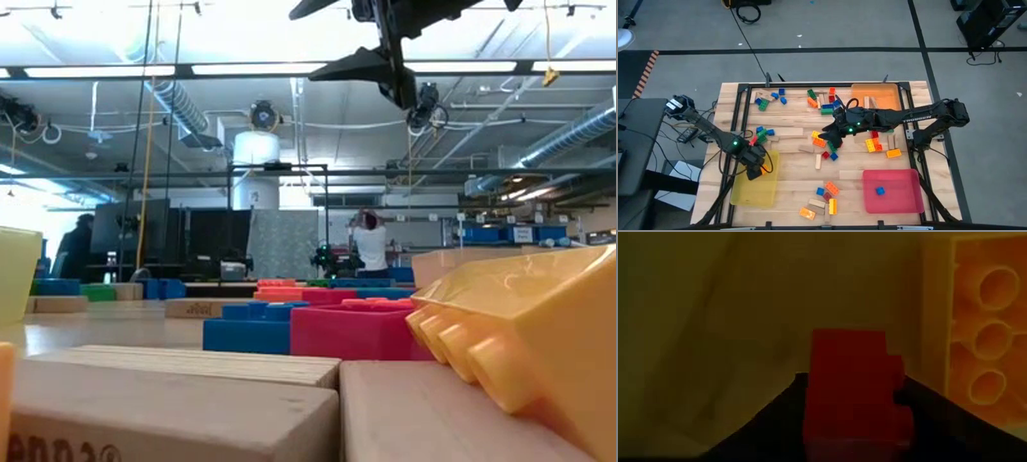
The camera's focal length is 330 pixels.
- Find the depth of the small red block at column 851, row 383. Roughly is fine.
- 8 centimetres
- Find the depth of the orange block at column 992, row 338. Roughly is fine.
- 10 centimetres
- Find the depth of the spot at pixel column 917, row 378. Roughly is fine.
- 12 centimetres
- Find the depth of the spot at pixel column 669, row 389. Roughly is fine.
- 11 centimetres
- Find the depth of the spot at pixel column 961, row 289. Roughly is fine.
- 9 centimetres
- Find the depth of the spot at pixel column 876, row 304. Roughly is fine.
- 11 centimetres
